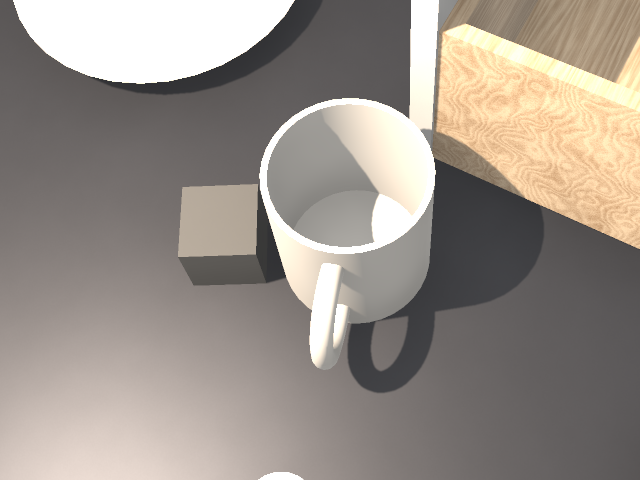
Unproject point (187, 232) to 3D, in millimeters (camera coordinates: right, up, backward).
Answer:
(-63, 4, -446)

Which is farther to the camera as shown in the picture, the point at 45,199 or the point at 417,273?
the point at 45,199

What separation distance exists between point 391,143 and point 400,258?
0.058 m

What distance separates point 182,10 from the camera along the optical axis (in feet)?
1.778

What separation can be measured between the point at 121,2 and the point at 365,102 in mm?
209

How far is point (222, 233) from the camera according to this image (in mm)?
445

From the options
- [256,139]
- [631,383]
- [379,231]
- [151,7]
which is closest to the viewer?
[631,383]

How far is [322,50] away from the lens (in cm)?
52.8

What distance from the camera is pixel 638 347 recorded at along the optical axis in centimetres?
44.4

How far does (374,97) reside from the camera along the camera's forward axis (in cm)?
51.2

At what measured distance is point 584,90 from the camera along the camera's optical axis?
368mm

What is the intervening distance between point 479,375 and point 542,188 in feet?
0.309

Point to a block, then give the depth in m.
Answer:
[223, 235], 0.444 m

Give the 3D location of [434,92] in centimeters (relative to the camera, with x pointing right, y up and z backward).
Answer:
(5.2, 6.6, -42.3)

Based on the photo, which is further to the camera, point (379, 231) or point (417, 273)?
point (379, 231)

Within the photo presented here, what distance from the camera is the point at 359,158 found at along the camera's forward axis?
45.4 cm

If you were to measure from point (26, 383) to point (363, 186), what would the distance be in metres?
0.194

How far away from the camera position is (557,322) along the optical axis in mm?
452
